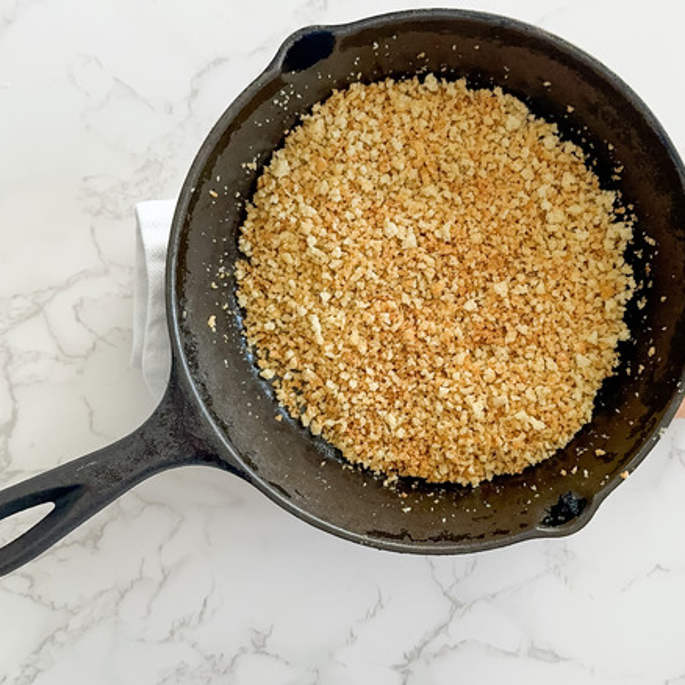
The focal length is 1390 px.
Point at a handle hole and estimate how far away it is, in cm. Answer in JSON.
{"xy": [11, 527], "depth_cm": 71.5}
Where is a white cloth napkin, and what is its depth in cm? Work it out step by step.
Pixel: (152, 294)
Edges: (152, 200), (154, 394)
Size in the image = √((154 - 152)² + (394 - 200)²) = 194 px
Actual size ≈ 9.6 cm
Distance = focal length × actual size / size in the image = 1390 × 9.6 / 194 = 68.8 cm
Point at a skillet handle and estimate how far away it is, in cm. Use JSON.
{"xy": [78, 488], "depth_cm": 62.2}
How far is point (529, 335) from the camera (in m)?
0.661
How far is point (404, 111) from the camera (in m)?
0.669
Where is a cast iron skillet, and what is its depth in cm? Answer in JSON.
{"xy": [249, 410], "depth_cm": 67.5}
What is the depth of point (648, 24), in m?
0.711
